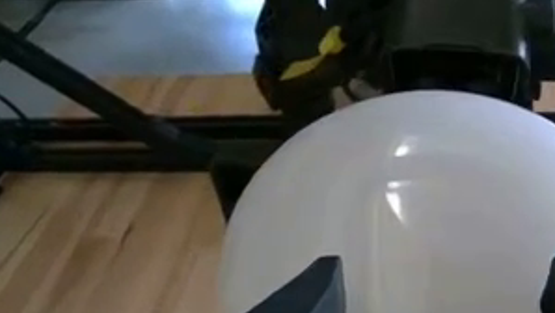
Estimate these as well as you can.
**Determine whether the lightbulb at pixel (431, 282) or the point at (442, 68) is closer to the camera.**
The lightbulb at pixel (431, 282).

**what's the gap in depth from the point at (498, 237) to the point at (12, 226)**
52.9 cm.

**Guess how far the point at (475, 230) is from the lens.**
13.3 cm.

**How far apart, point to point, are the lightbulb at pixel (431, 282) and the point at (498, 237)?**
1.9 cm.

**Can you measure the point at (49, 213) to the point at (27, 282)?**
8.8 cm.

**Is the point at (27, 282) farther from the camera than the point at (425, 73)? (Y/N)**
Y.

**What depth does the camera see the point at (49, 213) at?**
66.2 cm.

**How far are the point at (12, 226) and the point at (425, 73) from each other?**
55.7 cm.

